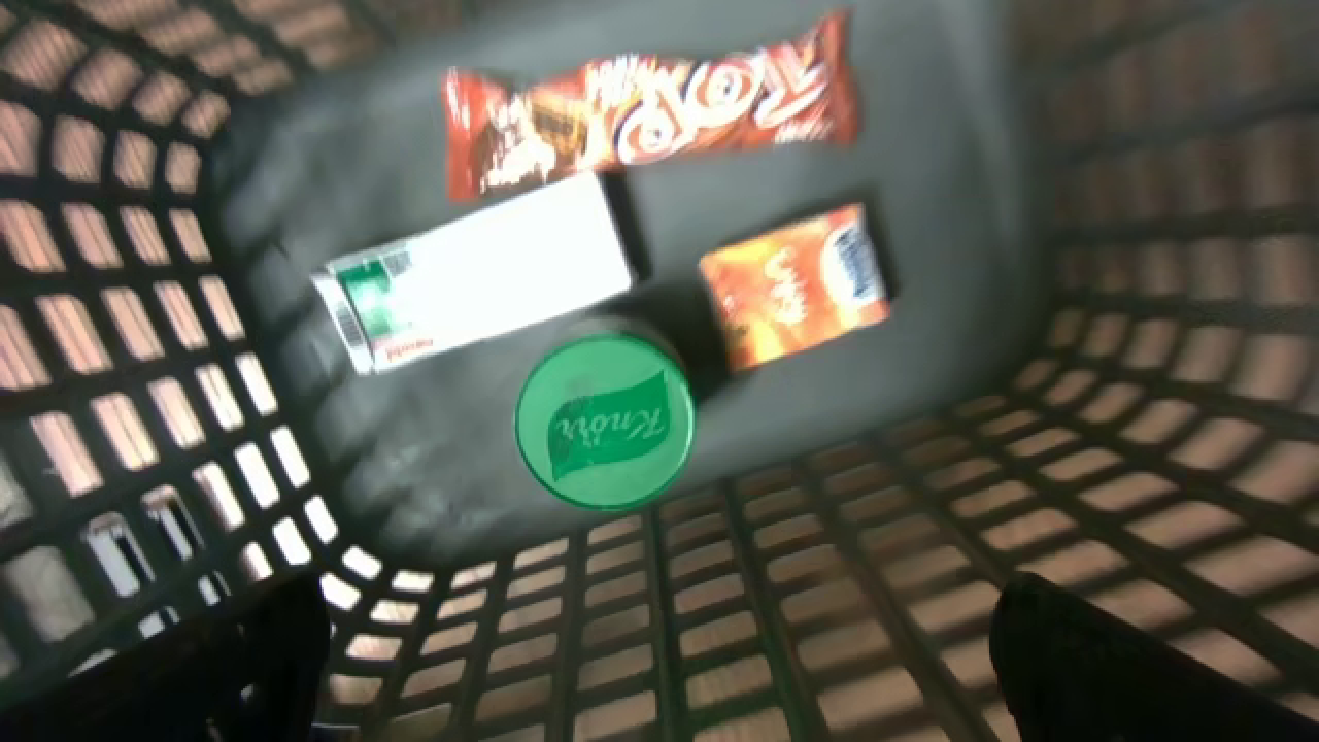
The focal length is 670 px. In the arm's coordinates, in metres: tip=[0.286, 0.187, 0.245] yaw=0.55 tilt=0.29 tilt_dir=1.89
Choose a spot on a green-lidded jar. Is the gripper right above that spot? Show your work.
Green-lidded jar: pixel (606, 409)
Spot straight below the gripper: (634, 399)
Error right in the picture ≈ -0.011 m
Error up in the picture ≈ -0.004 m
Picture right, in the arm's axes = (cos(yaw), sin(yaw)) = (cos(0.55), sin(0.55)) = (0.853, 0.523)
Picture up, in the arm's axes = (-sin(yaw), cos(yaw)) = (-0.523, 0.853)
Move = error right * picture right + error up * picture up = -0.011 * (0.853, 0.523) + (-0.004) * (-0.523, 0.853) = (-0.007, -0.009) m
Goal = tip + move = (0.286, 0.187) + (-0.007, -0.009) = (0.279, 0.178) m
Distance to move = sqrt((-0.007)^2 + (-0.009)^2) = 0.011 m
Lined up (within 0.02 m)? 0.011 < 0.02, so yes
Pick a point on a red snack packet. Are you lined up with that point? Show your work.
Red snack packet: pixel (644, 106)
Spot straight below the gripper: (634, 399)
Error right in the picture ≈ 0.005 m
Error up in the picture ≈ 0.111 m
Picture right, in the arm's axes = (cos(yaw), sin(yaw)) = (cos(0.55), sin(0.55)) = (0.853, 0.523)
Picture up, in the arm's axes = (-sin(yaw), cos(yaw)) = (-0.523, 0.853)
Move = error right * picture right + error up * picture up = 0.005 * (0.853, 0.523) + 0.111 * (-0.523, 0.853) = (-0.054, 0.097) m
Goal = tip + move = (0.286, 0.187) + (-0.054, 0.097) = (0.232, 0.284) m
Distance to move = sqrt((-0.054)^2 + 0.097^2) = 0.111 m
Lined up (within 0.02 m)? 0.111 >= 0.02, so no
